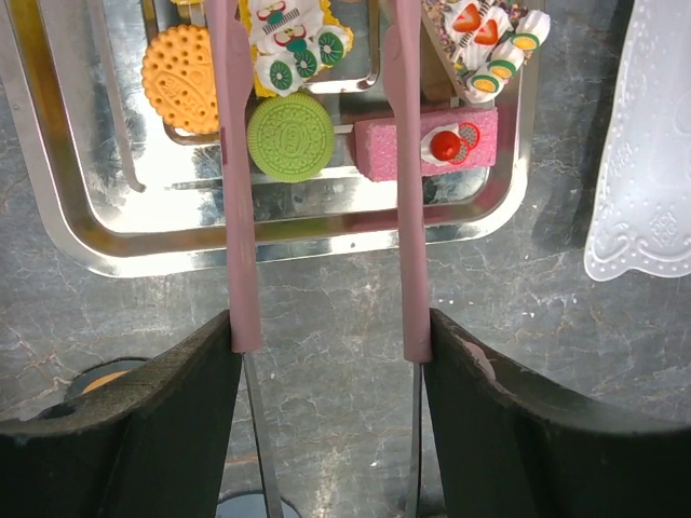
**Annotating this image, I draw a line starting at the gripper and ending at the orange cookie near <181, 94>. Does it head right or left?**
left

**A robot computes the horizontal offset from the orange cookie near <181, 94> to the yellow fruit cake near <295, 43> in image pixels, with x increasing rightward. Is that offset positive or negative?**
positive

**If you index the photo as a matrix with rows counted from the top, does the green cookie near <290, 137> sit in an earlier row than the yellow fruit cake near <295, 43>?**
no

